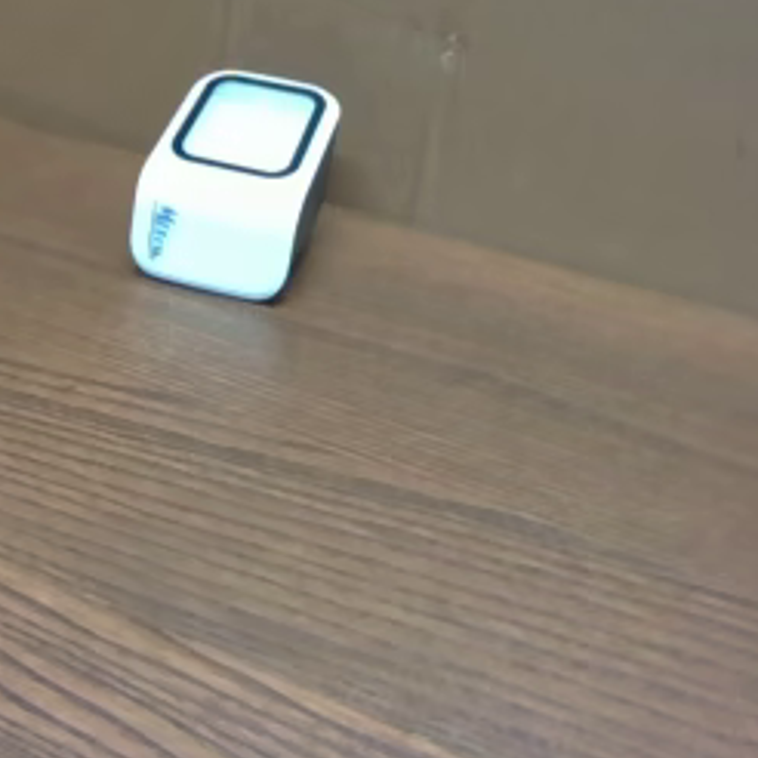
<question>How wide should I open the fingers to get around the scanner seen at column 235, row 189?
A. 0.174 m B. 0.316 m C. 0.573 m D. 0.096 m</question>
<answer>D</answer>
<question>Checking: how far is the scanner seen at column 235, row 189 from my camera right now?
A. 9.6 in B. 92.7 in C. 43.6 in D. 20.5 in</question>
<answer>D</answer>
